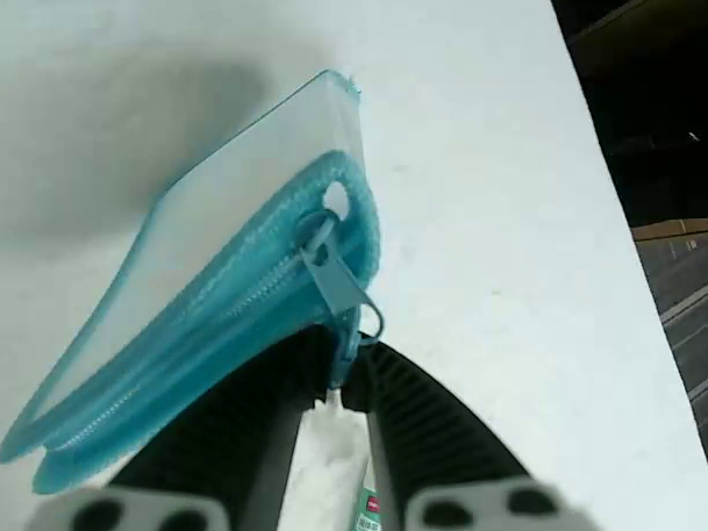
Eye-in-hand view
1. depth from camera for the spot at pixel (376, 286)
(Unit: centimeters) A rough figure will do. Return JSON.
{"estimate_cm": 33}
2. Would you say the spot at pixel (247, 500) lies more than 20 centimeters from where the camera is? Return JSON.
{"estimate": false}
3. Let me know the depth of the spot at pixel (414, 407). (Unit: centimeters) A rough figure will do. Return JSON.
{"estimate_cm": 10}
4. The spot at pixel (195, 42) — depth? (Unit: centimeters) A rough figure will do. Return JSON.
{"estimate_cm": 31}
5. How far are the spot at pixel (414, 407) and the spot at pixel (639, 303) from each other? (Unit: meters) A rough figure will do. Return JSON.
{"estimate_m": 0.37}
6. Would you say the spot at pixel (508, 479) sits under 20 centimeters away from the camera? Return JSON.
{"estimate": true}
